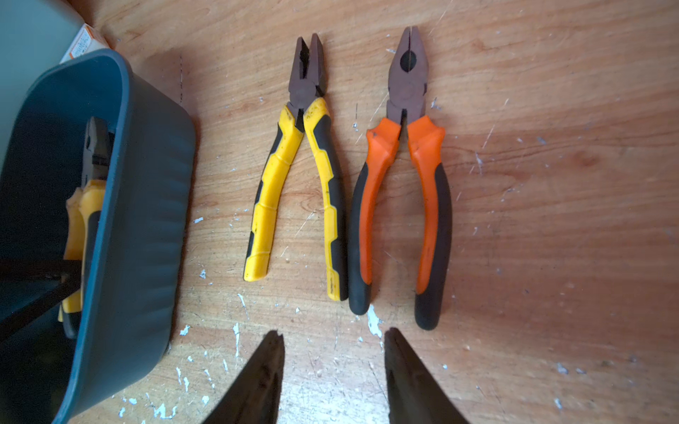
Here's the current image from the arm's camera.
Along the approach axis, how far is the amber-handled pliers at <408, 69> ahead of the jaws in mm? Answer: 106 mm
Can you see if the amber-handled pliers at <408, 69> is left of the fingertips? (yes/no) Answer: No
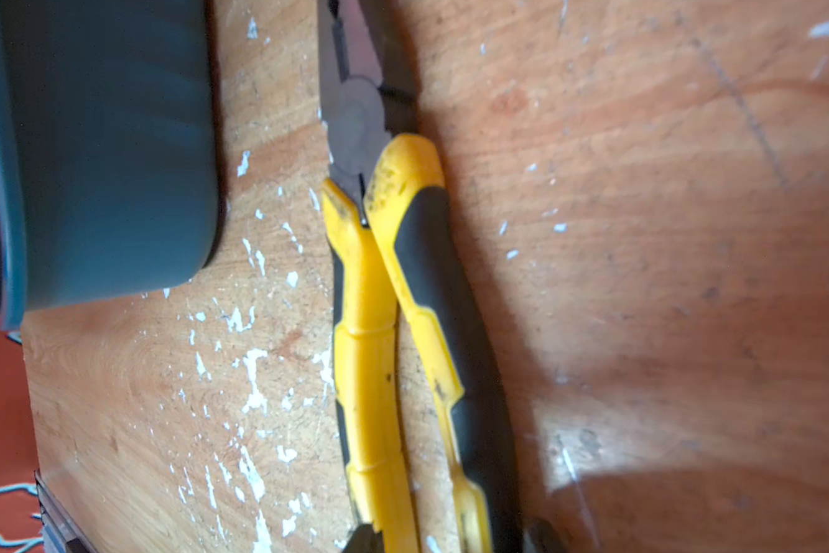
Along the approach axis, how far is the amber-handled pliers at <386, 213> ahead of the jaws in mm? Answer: 32 mm
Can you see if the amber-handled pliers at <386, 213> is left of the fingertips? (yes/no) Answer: Yes
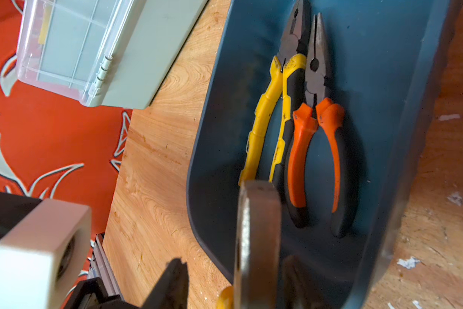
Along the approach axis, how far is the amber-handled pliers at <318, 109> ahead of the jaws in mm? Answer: 122 mm
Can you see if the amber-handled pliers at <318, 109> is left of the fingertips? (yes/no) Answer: No
